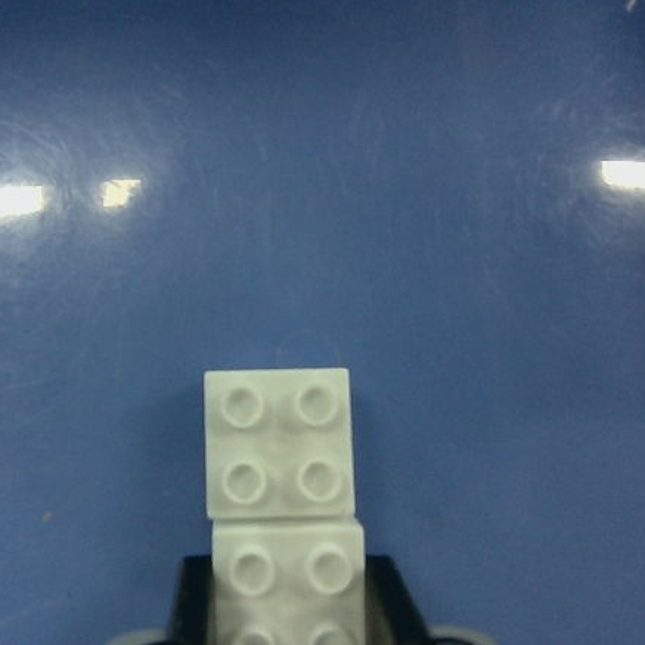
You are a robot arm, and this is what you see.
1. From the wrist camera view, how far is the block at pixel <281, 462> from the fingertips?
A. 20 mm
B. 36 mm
B
